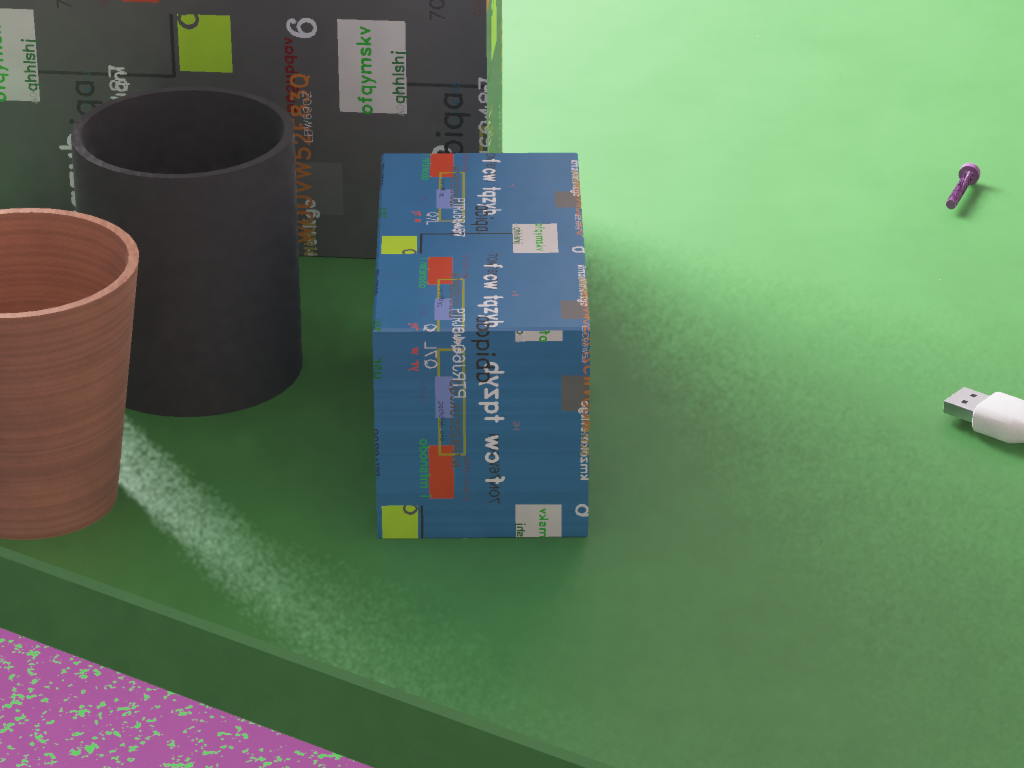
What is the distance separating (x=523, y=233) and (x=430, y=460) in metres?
0.082

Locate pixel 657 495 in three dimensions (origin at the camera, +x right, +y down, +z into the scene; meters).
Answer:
(0.045, 0.034, 1.033)

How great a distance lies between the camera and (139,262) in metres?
1.053

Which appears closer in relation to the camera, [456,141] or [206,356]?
[206,356]

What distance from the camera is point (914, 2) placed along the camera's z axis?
1.383 meters

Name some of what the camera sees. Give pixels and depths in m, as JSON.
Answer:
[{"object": "bolt", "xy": [966, 179], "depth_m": 1.220}, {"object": "box", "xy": [481, 347], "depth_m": 0.979}]

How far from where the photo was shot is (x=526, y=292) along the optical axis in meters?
0.996

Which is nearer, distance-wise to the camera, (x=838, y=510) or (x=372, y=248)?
(x=838, y=510)

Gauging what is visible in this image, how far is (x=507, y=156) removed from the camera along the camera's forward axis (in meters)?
1.081

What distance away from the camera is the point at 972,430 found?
3.504 ft

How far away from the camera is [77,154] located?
1055 millimetres

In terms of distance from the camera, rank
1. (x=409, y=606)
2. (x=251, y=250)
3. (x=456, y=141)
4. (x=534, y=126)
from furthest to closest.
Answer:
(x=534, y=126) → (x=456, y=141) → (x=251, y=250) → (x=409, y=606)

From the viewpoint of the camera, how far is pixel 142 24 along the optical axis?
3.742 feet

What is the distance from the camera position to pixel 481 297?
99.3cm

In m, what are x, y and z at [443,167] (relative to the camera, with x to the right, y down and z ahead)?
(-0.022, -0.069, 1.073)

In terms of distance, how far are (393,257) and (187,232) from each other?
7.2 centimetres

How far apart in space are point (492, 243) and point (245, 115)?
11.5cm

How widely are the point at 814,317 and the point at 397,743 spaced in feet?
0.866
